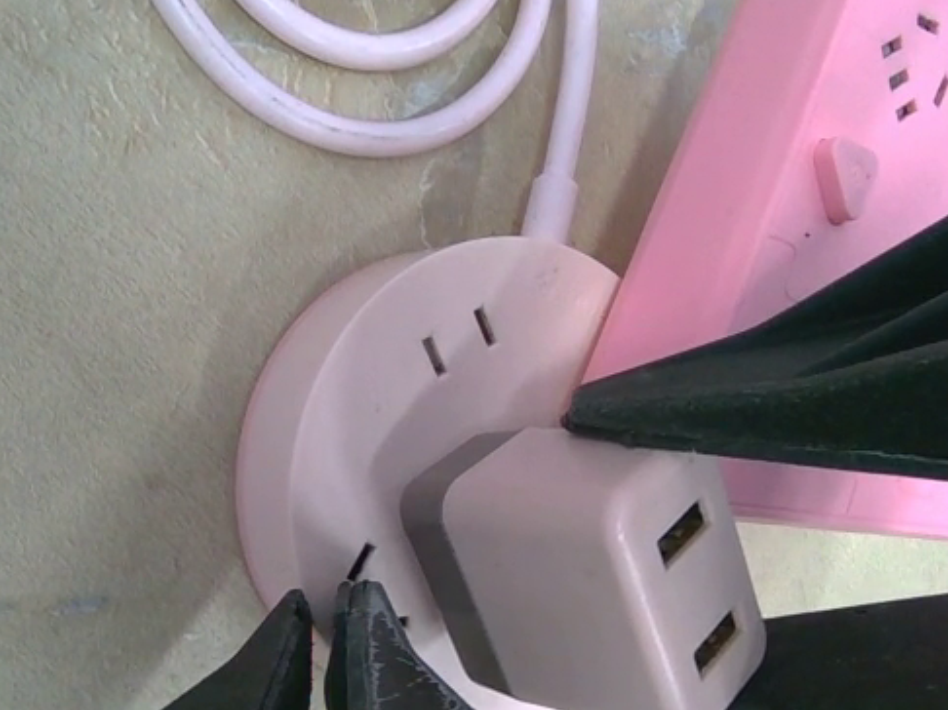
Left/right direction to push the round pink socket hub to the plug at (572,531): right.
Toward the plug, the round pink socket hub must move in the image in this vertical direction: down.
